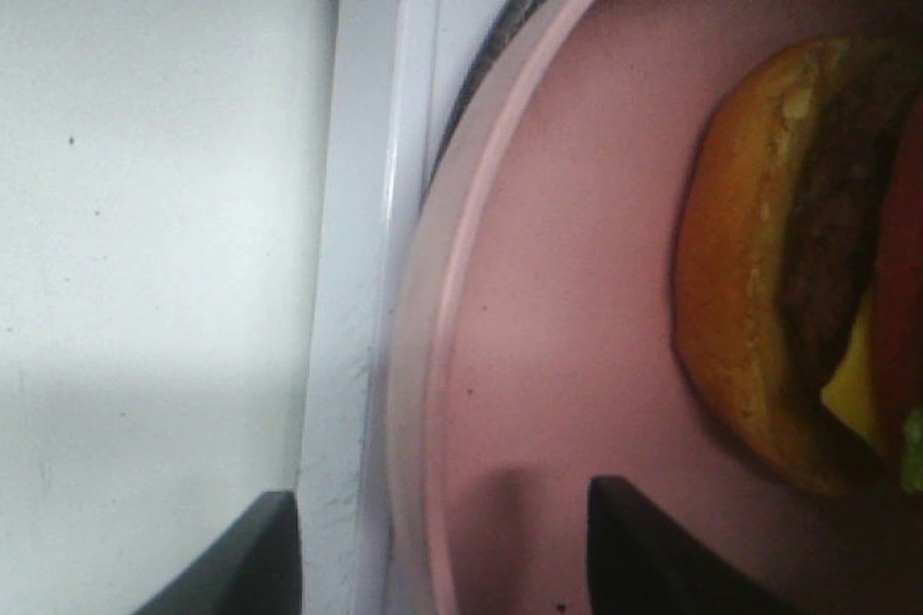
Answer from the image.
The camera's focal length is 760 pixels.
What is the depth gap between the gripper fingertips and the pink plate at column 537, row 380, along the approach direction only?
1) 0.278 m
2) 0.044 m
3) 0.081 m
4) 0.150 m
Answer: 2
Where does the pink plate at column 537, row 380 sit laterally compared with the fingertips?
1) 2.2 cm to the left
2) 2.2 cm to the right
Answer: 2
